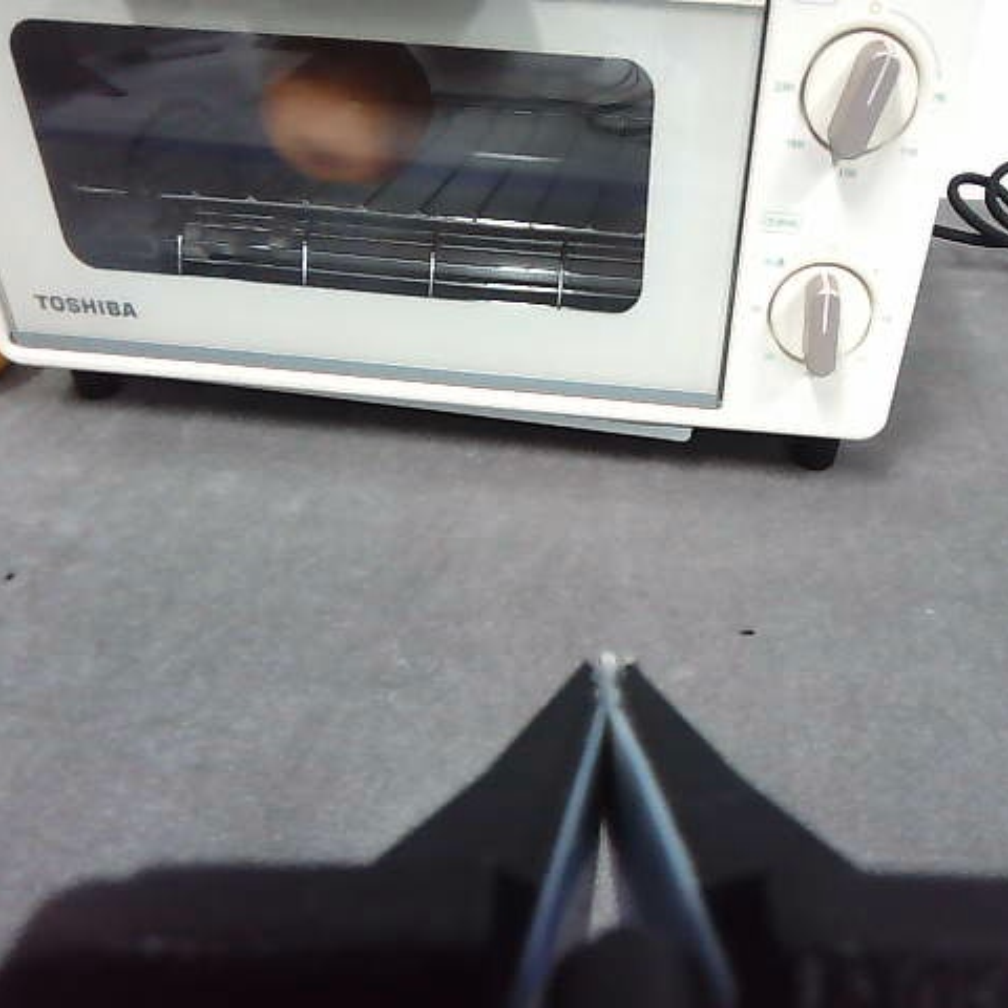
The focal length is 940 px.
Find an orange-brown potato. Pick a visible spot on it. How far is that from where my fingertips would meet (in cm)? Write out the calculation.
Where the fingertips would meet: at (614, 683), depth ~ 13.4 cm
Orange-brown potato: at (349, 114), depth ~ 32.4 cm
Forward = object depth - fingertip depth = 32.4 - 13.4 = 19.0 cm
Right of the fingertips ~ -9.0 cm
Down from the fingertips ~ -15.8 cm
Straight-line distance = sqrt(forward**2 + right**2 + down**2) = sqrt(19.0**2 + (-9.0)**2 + (-15.8)**2) = 26.3 cm
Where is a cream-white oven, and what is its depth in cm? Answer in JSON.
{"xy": [624, 215], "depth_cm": 33.3}
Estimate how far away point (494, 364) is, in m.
0.37
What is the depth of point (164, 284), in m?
0.36
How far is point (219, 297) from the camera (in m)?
0.37
